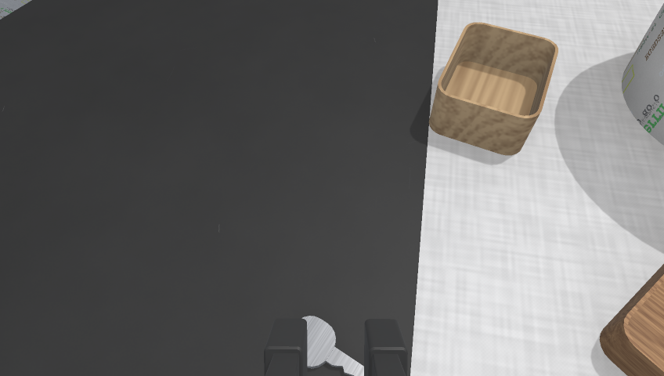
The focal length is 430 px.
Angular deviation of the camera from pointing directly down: 35°
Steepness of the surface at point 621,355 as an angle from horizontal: 90°
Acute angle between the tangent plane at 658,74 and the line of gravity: 3°
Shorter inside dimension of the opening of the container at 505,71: 51 mm
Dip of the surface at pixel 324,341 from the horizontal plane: 0°
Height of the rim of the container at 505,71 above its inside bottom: 28 mm
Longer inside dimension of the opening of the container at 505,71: 66 mm
